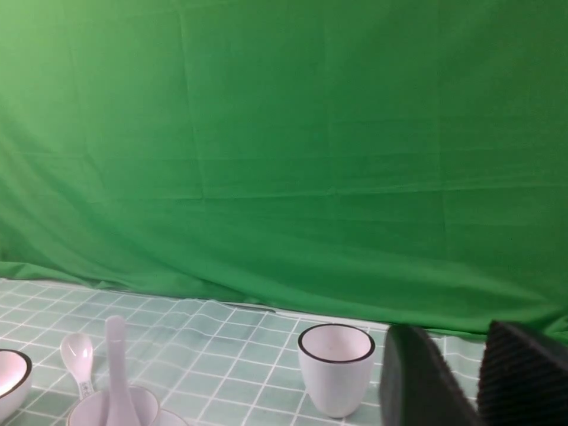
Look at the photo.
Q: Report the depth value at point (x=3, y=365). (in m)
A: Around 0.572 m.
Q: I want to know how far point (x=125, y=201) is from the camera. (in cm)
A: The camera is 81.8 cm from point (x=125, y=201).
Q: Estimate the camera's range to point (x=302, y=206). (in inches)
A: Approximately 28.7 in.
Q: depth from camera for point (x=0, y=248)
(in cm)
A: It's about 92.1 cm away.
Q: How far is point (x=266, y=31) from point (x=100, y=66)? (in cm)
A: My estimate is 26.0 cm.
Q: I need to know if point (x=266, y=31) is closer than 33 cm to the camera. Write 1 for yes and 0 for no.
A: 0
